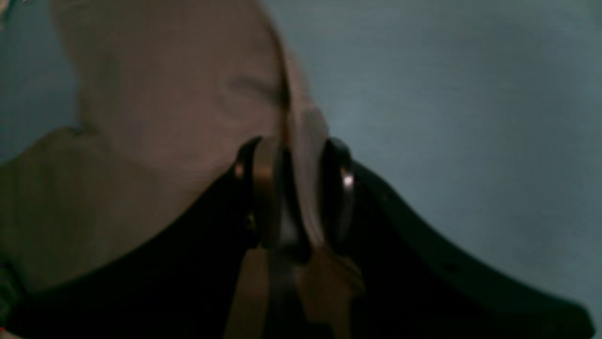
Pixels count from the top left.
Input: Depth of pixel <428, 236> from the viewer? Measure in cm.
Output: 6.3 centimeters
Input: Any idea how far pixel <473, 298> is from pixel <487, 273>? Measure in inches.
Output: 0.4 inches
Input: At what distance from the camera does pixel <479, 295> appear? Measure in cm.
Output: 4.7 centimeters
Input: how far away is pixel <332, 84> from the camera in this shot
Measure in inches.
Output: 4.2 inches
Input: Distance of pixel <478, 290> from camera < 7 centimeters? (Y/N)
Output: Y
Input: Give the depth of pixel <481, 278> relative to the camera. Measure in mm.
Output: 51 millimeters
